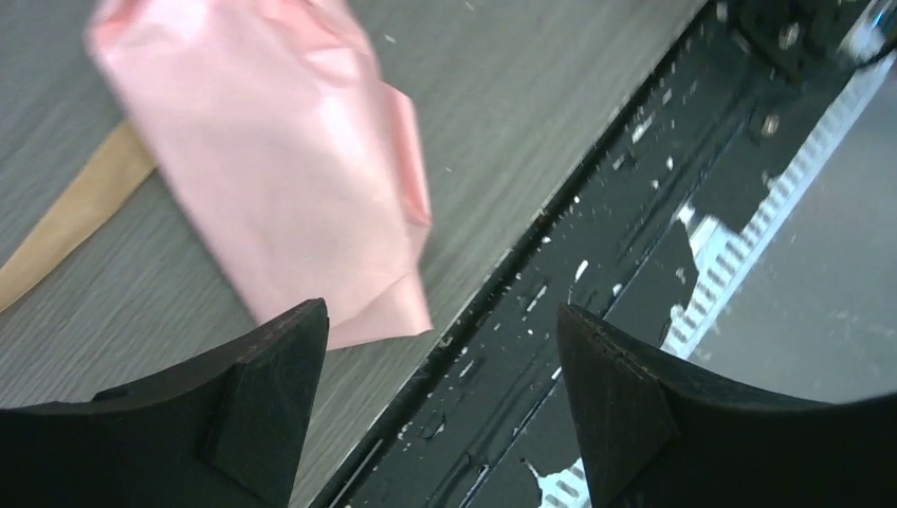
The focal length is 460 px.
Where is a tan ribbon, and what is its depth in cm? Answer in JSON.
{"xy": [120, 166], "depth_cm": 22.5}
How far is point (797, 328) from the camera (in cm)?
30.6
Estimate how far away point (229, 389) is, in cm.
8.3
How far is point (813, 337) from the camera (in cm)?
30.8
